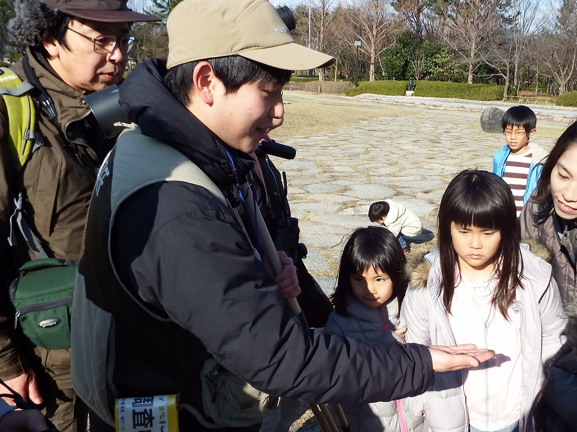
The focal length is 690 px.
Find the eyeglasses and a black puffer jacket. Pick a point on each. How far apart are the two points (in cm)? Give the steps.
Eyeglasses: at (110, 44), depth ~ 136.0 cm
Black puffer jacket: at (228, 293), depth ~ 87.0 cm
Gap in the image plane ~ 59.1 cm
Depth gap = 136.0 - 87.0 = 49.0 cm
Total distance = sqrt(gap in the image plane**2 + depth gap**2) = sqrt(59.1**2 + 49.0**2) = 76.8 cm
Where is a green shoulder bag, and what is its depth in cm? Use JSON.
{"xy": [44, 301], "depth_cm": 121.4}
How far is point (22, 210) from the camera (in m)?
1.238
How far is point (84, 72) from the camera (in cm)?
133.3
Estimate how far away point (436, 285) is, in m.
1.396
